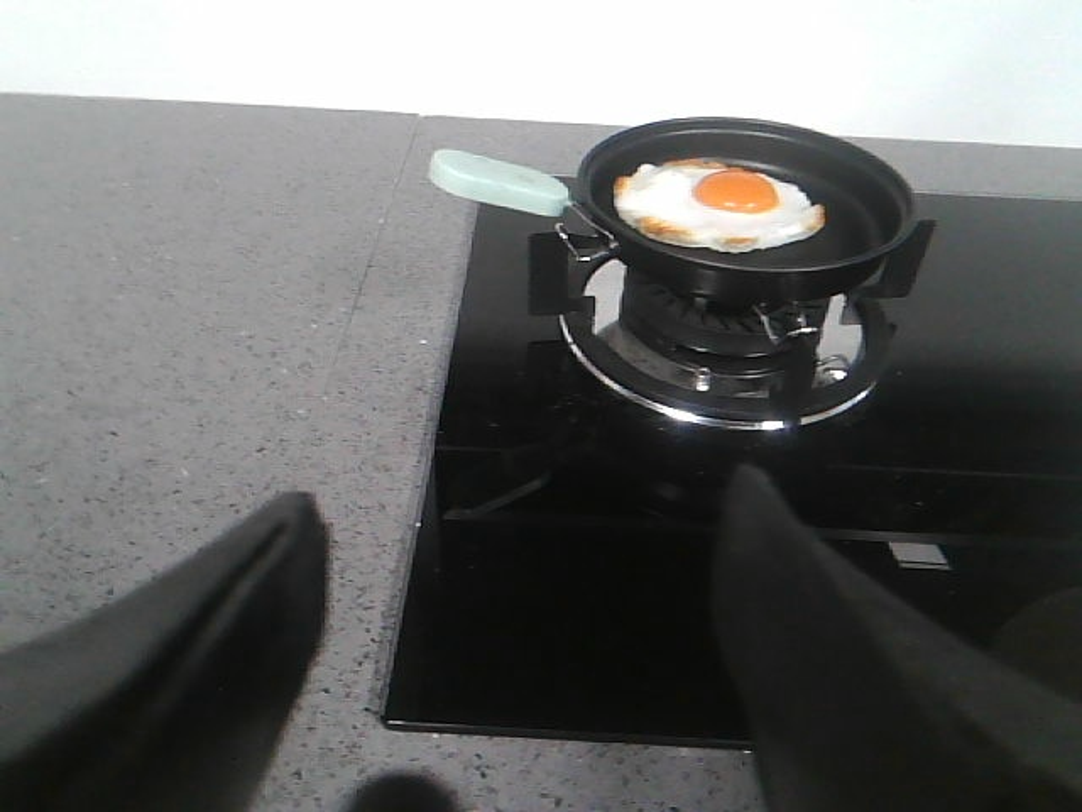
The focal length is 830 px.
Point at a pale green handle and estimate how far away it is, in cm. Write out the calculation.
Position in the image: (470, 176)
Edge pixels: (429, 166), (569, 200)
Size in pixels = sqrt((569 - 429)^2 + (200 - 166)^2) = 144 px
True size ≈ 6.3 cm
Distance = focal length * true size / size in pixels = 830 * 6.3 / 144 = 36.3 cm
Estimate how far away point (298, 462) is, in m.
0.379
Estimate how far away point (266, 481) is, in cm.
37.1
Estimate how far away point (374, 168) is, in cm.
59.7
